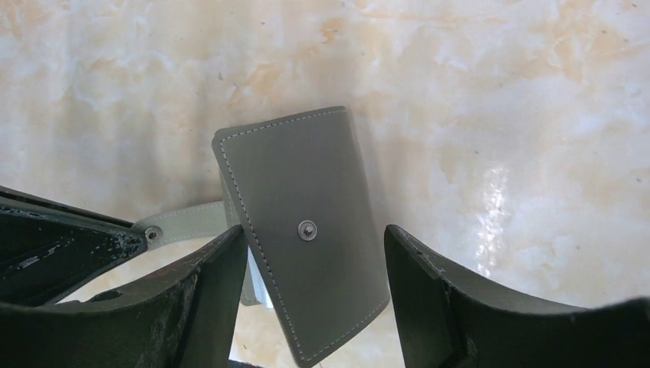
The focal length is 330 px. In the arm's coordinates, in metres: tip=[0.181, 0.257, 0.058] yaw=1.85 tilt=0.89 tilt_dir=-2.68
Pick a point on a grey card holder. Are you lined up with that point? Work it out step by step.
Grey card holder: pixel (287, 157)
Where the gripper would land if it went straight down: (316, 232)
Offset right in the image ≈ -0.013 m
Offset up in the image ≈ 0.034 m
Image right, in the arm's axes = (cos(yaw), sin(yaw)) = (cos(1.85), sin(1.85)) = (-0.276, 0.961)
Image up, in the arm's axes = (-sin(yaw), cos(yaw)) = (-0.961, -0.276)
Move = offset right × image right + offset up × image up = -0.013 × (-0.276, 0.961) + 0.034 × (-0.961, -0.276) = (-0.029, -0.022) m
New position = tip + move = (0.181, 0.257) + (-0.029, -0.022) = (0.152, 0.235) m
Length of the move = √((-0.029)² + (-0.022)²) = 0.036 m
Lined up (within 0.02 m)? 0.036 ≥ 0.02, so no
